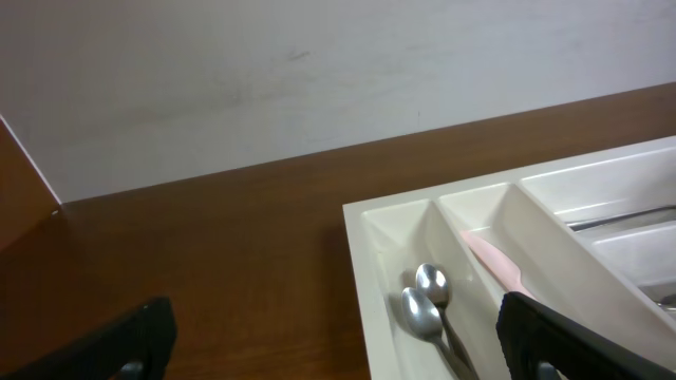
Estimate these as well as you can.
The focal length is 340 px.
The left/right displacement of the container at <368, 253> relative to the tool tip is 2.5 cm right.
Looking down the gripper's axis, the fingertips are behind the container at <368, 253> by 17.1 cm.
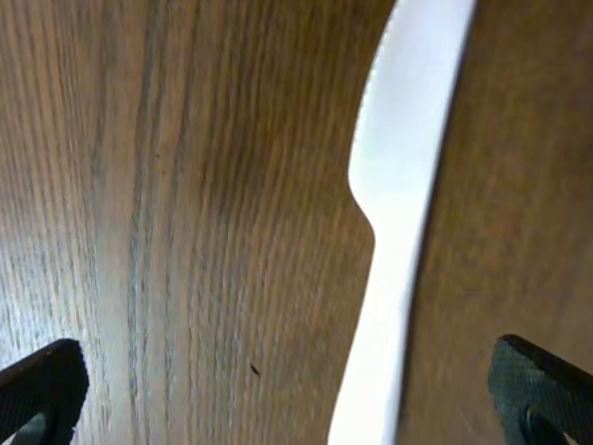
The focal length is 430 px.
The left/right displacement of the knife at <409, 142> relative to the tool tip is 3.2 cm right.
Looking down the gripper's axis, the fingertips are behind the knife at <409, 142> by 4.0 cm.
